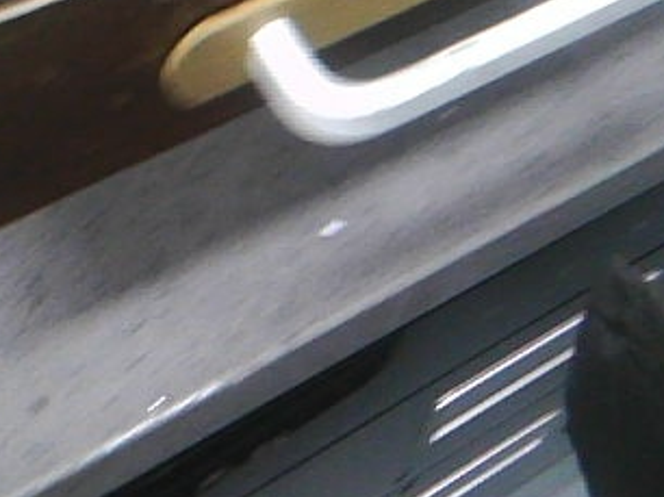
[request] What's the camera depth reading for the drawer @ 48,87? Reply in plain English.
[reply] Close to 206 mm.
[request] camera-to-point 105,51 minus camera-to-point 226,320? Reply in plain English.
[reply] Just about -145 mm.
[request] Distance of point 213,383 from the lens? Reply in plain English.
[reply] Roughly 341 mm.
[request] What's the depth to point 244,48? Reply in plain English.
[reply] 227 mm or so.
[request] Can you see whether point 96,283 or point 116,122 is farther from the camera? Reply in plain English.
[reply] Point 96,283.
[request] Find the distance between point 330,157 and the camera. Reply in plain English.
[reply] Maybe 383 mm.
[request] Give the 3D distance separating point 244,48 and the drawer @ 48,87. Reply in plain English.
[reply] That's roughly 44 mm.
